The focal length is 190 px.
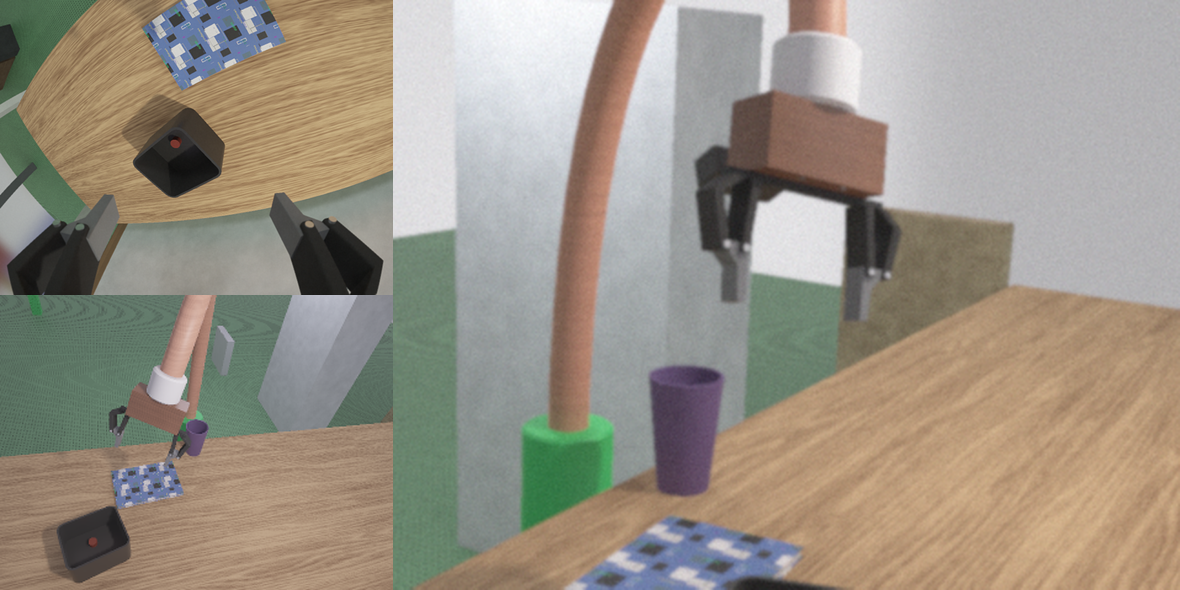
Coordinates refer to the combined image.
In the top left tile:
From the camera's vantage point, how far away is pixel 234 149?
13.81 inches

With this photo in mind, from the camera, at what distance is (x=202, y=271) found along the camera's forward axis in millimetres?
462

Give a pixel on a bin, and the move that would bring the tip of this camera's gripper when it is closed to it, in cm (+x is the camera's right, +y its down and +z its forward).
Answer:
[183, 159], offset (-2.5, -1.1, 27.9)

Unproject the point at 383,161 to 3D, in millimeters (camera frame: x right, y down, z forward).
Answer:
(426, 32, 283)

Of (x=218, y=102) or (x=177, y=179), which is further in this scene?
(x=177, y=179)

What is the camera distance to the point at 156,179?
1.149ft

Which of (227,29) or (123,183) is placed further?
(123,183)

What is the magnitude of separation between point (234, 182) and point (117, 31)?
37.3 cm

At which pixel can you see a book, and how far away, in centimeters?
(211, 36), 24.0 centimeters

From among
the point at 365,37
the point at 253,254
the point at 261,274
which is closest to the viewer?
the point at 365,37

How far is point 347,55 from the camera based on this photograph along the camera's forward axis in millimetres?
208

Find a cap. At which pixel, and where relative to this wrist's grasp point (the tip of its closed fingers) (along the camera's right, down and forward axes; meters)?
(175, 142), offset (-0.037, -0.045, 0.243)

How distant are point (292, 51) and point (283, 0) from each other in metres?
0.08

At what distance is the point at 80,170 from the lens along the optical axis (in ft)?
1.65

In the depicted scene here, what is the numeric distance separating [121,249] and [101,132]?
1.761 feet

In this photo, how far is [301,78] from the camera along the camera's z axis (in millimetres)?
252

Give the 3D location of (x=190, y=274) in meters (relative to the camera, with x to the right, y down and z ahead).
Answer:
(-0.017, 0.369, 0.467)

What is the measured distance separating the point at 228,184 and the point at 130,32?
355 millimetres

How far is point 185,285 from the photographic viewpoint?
443 mm

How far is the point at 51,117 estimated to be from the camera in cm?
40.6
